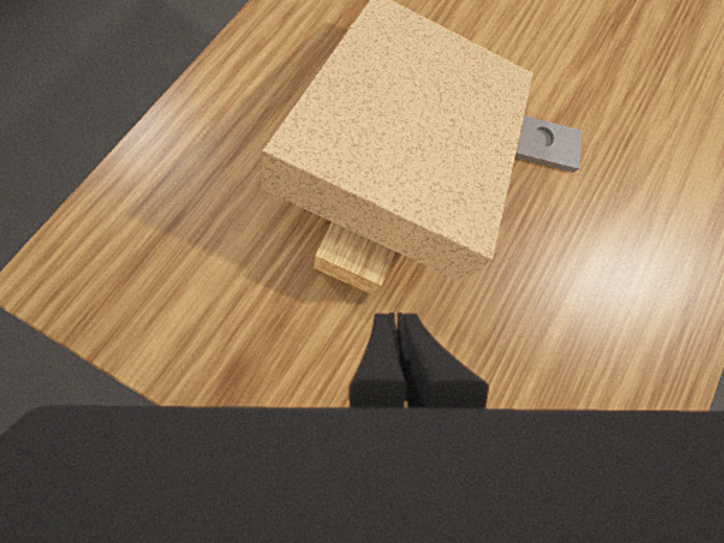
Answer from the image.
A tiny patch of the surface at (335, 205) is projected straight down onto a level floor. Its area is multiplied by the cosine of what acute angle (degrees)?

~75 degrees

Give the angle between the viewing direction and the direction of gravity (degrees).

~14 degrees

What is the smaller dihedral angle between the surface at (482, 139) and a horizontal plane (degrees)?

~15 degrees

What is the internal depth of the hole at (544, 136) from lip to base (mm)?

~5 millimeters

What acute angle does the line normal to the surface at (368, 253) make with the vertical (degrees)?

~0 degrees

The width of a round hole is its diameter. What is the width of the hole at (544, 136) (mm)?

~20 millimeters

